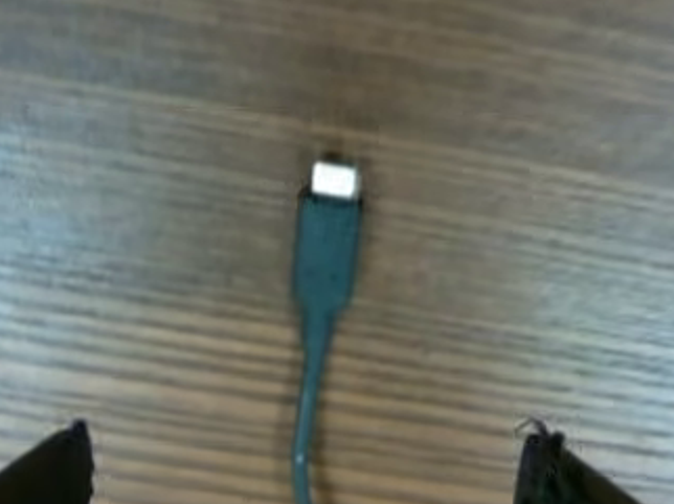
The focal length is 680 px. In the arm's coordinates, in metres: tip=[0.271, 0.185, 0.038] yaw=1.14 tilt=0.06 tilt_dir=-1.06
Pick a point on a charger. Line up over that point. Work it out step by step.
Charger: pixel (327, 243)
Spot straight below the gripper: (314, 281)
Error right in the picture ≈ 0.002 m
Error up in the picture ≈ 0.008 m
Picture right, in the arm's axes = (cos(yaw), sin(yaw)) = (cos(1.14), sin(1.14)) = (0.418, 0.909)
Picture up, in the arm's axes = (-sin(yaw), cos(yaw)) = (-0.909, 0.418)
Move = error right × picture right + error up × picture up = 0.002 × (0.418, 0.909) + 0.008 × (-0.909, 0.418) = (-0.006, 0.005) m
New position = tip + move = (0.271, 0.185) + (-0.006, 0.005) = (0.265, 0.190) m
Length of the move = √((-0.006)² + 0.005²) = 0.008 m
Lined up before moving (within 0.02 m)? 0.008 < 0.02, so yes
